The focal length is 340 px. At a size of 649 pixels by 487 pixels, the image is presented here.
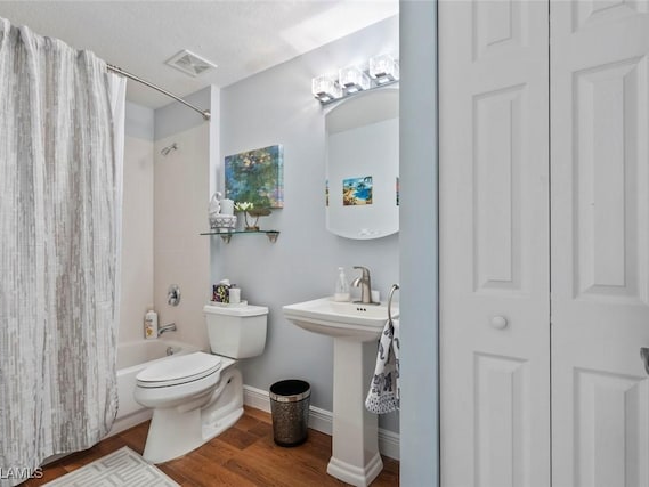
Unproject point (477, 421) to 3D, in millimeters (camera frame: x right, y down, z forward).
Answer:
(415, 482, 914)

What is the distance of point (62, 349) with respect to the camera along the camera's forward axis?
5.51 ft

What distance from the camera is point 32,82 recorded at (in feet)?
5.11

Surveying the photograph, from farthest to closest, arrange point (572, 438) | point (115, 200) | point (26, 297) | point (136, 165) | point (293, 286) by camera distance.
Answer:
point (136, 165)
point (293, 286)
point (115, 200)
point (26, 297)
point (572, 438)

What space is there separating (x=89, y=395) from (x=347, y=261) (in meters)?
1.49

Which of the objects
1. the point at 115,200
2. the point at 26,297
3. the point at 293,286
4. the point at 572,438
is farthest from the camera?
the point at 293,286

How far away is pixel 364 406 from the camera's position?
163 centimetres

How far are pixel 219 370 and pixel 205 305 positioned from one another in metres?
0.63

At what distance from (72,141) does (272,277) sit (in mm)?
1321

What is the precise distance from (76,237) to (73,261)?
0.40 ft

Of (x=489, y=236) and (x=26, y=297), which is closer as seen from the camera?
(x=489, y=236)

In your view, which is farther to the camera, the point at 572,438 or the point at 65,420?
the point at 65,420

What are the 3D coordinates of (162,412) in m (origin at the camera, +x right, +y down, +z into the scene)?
(-0.87, 0.91, 1.84)

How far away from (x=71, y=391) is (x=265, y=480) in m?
1.05

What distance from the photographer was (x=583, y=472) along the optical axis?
0.80 metres

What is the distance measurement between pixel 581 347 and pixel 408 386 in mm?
452

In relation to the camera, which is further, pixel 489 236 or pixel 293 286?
pixel 293 286

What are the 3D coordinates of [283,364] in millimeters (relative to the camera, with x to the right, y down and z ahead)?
(-270, 800, 2255)

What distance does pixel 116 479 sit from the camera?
1.66 m

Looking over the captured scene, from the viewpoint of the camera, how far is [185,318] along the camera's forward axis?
2737 millimetres

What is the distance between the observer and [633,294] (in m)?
0.75

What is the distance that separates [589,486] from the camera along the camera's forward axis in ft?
2.60

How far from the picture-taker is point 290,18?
1.88m
